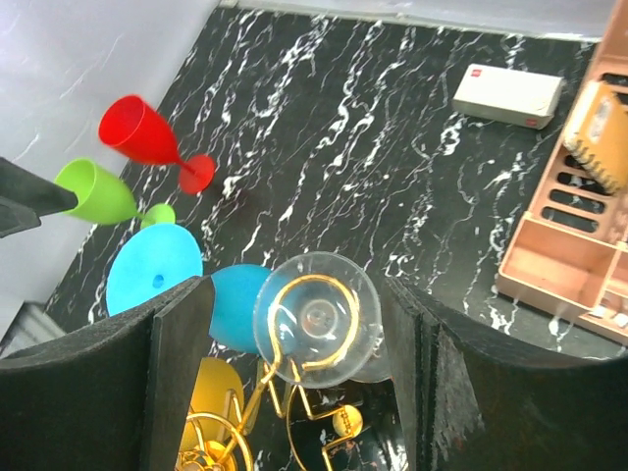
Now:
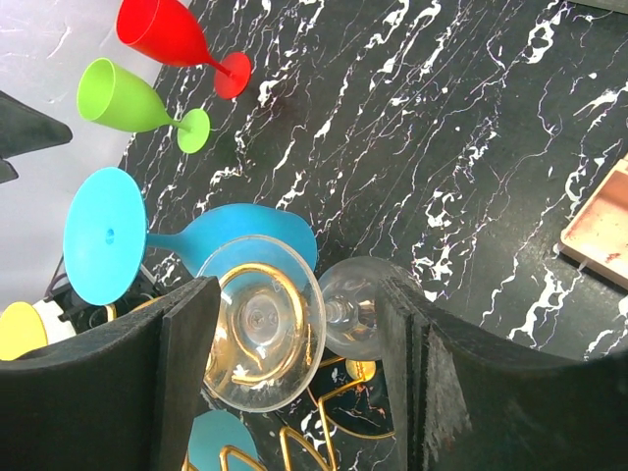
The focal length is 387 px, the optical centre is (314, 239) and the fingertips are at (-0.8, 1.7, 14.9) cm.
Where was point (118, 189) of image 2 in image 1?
[167, 241]
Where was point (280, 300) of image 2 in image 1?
[333, 301]
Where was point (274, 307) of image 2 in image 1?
[329, 307]
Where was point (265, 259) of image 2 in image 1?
[319, 269]
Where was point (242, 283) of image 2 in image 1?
[300, 291]
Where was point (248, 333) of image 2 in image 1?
[307, 330]
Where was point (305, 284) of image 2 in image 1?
[355, 282]
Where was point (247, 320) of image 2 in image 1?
[306, 320]
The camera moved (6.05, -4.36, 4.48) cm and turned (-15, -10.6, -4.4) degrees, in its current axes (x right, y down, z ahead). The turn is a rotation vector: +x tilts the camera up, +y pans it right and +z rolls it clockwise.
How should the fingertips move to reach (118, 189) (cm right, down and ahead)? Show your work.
Same point in image 1: (167, 241)
Lens distortion: small
With the camera's turn undone = (167, 241) rotated by (15, 10.6, 4.4) degrees = (245, 131)
Disparity in x = 245 - 118 = 127 px
Pixels from centre = 245 - 314 = -69 px
Depth = (focal length × move right - pixels from centre × move ahead) / disparity = (387 × 6.05 - (-69) × 4.48) / 127 = (2341.35 - (-309.12)) / 127 = 2650.47 / 127 = 20.9 cm
Right of the camera = (x - centre x) × depth / focal length = (118 - 314) × 20.9 / 387 = -10.6 cm
Down from the camera = (y - centre y) × depth / focal length = (189 - 239) × 20.9 / 387 = -2.7 cm
Offset = (right, down, depth) - fingertips = (-10.6, -2.7, 20.9) - (-0.8, 1.7, 14.9) = (-9.8, -4.4, 6.0) cm
Between the fingers? no
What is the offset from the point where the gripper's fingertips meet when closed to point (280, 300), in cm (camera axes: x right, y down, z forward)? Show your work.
Same point in image 1: (333, 301)
Lens distortion: small
With the camera's turn undone = (333, 301) rotated by (15, 10.6, 4.4) degrees = (405, 203)
Disparity in x = 405 - 280 = 125 px
Pixels from centre = 405 - 314 = 91 px
Depth = (focal length × move right - pixels from centre × move ahead) / disparity = (387 × 6.05 - 91 × 4.48) / 125 = (2341.35 - 407.68) / 125 = 1933.67 / 125 = 15.5 cm
Right of the camera = (x - centre x) × depth / focal length = (280 - 314) × 15.5 / 387 = -1.4 cm
Down from the camera = (y - centre y) × depth / focal length = (300 - 239) × 15.5 / 387 = 2.4 cm
Offset = (right, down, depth) - fingertips = (-1.4, 2.4, 15.5) - (-0.8, 1.7, 14.9) = (-0.6, 0.7, 0.6) cm
Between the fingers? yes
